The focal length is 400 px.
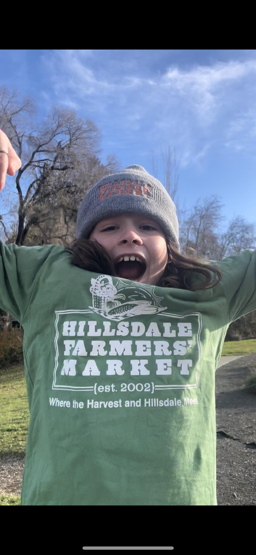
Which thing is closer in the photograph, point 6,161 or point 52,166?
point 6,161

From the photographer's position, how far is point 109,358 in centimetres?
112

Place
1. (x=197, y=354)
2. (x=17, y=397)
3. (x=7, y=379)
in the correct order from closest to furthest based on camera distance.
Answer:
(x=197, y=354)
(x=17, y=397)
(x=7, y=379)

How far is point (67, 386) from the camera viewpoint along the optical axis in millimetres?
1096

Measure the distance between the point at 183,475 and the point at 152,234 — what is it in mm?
764

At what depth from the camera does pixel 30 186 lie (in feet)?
38.5

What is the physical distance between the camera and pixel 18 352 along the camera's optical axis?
11.6m

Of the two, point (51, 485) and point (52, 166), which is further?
point (52, 166)

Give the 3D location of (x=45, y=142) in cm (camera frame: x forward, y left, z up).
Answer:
(1212, 252, 412)

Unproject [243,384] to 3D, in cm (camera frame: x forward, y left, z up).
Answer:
(644, -187, -172)

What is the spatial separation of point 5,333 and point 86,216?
11225 millimetres

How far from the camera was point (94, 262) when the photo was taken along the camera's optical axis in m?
1.28

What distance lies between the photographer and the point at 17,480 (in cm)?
377

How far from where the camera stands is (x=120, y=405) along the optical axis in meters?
1.07

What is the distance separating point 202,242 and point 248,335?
3.95 meters

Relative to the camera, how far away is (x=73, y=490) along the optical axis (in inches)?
40.0

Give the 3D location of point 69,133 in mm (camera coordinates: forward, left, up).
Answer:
(11727, 1737, 4244)

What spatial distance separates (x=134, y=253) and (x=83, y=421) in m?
0.54

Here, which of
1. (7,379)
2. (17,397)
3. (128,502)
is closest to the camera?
(128,502)

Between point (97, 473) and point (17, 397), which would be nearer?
point (97, 473)

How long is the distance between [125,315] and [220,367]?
706cm

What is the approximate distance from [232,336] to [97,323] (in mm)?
7791

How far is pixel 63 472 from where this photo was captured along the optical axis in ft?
3.37
